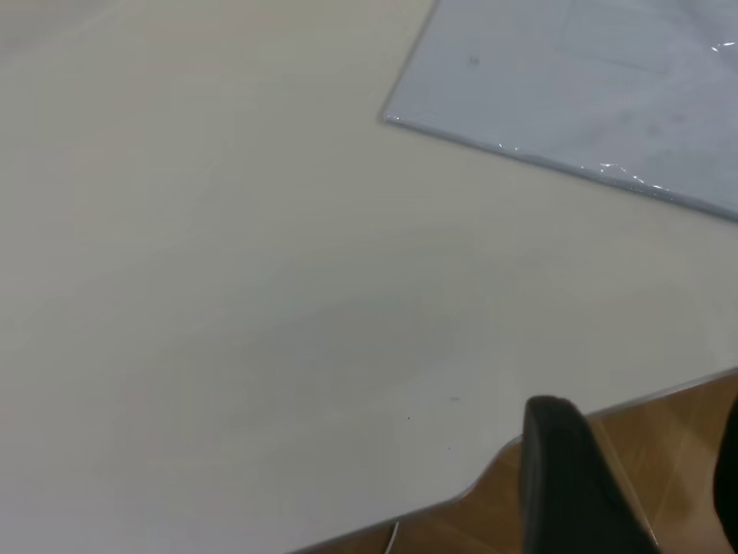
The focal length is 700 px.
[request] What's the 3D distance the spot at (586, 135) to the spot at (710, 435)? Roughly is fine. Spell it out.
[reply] One thousand thirty-seven millimetres.
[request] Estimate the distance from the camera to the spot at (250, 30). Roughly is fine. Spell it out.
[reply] Six hundred forty-two millimetres.
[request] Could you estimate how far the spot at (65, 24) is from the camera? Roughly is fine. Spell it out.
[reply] Six hundred sixty-two millimetres.
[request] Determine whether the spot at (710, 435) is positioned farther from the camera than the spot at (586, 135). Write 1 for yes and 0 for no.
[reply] 1
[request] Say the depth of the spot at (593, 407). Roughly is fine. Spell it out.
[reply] Four hundred seventy-two millimetres.
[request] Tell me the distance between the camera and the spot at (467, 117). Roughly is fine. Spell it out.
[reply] Five hundred seventy-nine millimetres.
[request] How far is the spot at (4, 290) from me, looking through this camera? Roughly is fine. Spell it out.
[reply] Five hundred forty millimetres.
